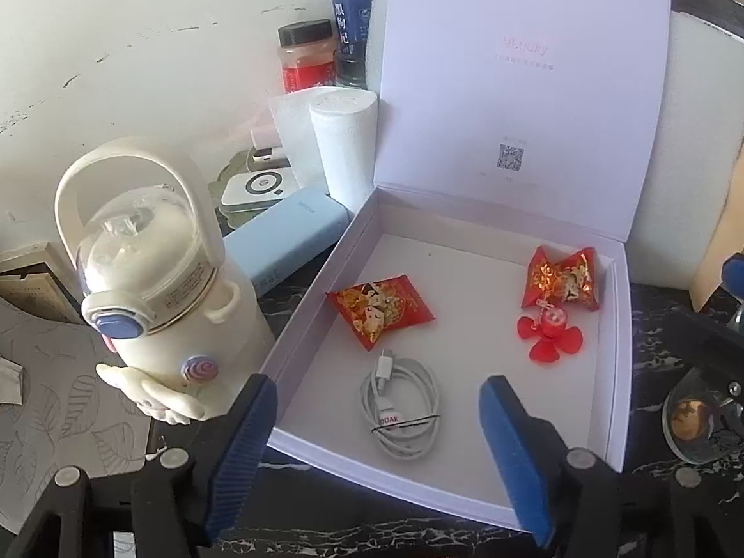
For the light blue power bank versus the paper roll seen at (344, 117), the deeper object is the light blue power bank.
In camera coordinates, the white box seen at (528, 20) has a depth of 228 mm.
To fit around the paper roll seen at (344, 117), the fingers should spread 49 mm.
